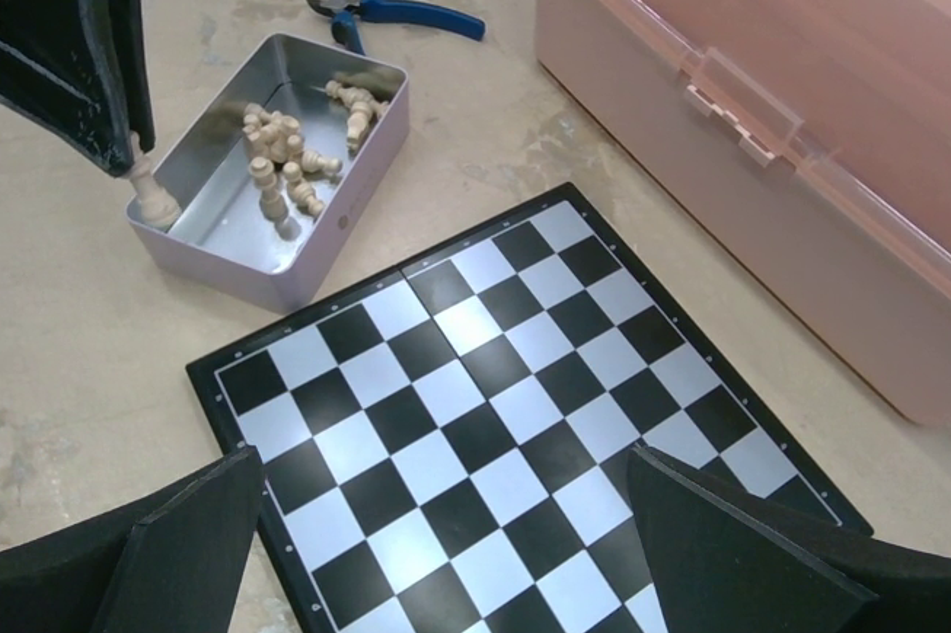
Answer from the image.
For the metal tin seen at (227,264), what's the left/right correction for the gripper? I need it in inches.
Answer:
Maybe 5.1 inches left.
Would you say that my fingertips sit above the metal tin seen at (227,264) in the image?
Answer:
No.
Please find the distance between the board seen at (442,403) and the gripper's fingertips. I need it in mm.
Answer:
The fingertips are 222 millimetres from the board seen at (442,403).
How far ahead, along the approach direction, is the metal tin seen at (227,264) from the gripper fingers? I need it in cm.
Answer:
21.1 centimetres.
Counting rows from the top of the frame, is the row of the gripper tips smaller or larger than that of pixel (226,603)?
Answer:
The row number is smaller for the gripper tips.
